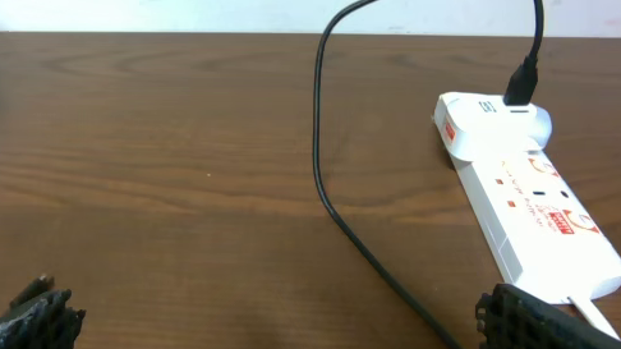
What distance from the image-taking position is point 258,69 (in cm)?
47.8

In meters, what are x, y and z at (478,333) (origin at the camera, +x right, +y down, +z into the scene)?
(0.035, 0.034, 0.092)

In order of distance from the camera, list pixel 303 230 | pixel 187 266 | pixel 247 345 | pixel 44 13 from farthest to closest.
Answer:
1. pixel 44 13
2. pixel 303 230
3. pixel 187 266
4. pixel 247 345

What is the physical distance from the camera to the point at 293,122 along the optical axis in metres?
0.394

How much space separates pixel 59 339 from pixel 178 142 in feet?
0.963

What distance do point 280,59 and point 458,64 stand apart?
20.5 centimetres

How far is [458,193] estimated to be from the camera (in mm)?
324

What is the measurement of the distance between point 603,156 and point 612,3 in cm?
30.3

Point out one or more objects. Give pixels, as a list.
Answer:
- cable [385, 272]

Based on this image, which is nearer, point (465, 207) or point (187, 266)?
point (187, 266)

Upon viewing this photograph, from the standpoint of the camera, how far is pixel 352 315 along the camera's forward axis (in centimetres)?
24.0

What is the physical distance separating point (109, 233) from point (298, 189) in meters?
0.142

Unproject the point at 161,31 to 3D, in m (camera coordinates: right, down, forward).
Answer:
(-0.209, -0.201, 0.564)

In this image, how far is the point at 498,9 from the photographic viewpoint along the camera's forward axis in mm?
560

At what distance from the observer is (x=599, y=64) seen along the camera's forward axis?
19.62 inches

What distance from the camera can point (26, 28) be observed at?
1.838ft

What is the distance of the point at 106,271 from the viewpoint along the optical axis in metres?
0.254

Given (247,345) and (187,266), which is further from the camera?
(187,266)
